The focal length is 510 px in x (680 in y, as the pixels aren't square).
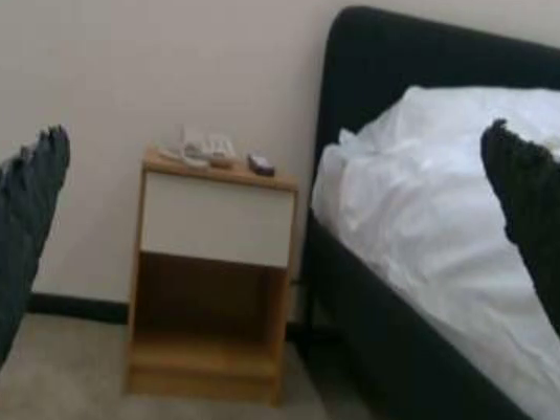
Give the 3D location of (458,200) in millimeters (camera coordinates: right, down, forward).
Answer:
(284, -14, 840)

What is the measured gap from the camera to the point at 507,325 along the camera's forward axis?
69.9 cm

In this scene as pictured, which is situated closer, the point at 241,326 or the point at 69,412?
the point at 69,412

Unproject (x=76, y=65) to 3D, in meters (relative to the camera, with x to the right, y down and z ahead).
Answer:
(-0.593, -0.316, 1.410)

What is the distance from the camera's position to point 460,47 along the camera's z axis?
5.186 feet

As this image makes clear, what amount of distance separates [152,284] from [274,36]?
0.659m

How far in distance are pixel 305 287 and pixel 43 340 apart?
0.780 metres

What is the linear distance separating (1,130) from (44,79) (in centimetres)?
16.8

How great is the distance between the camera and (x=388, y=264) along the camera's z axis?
0.990 metres

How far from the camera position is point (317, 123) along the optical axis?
5.154ft

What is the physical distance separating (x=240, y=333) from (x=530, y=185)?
4.425 feet

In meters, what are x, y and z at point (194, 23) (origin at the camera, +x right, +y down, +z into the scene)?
(-0.257, -0.417, 1.464)

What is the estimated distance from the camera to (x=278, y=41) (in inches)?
60.14

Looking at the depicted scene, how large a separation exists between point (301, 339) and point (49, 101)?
3.103ft

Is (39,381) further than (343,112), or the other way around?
(343,112)

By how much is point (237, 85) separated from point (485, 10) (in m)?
0.826

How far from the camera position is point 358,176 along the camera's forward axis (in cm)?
119.8

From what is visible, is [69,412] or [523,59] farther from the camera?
[523,59]

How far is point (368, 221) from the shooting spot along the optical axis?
1.090 metres

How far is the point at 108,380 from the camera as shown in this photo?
1.277m

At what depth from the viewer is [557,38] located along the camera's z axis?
67.90 inches
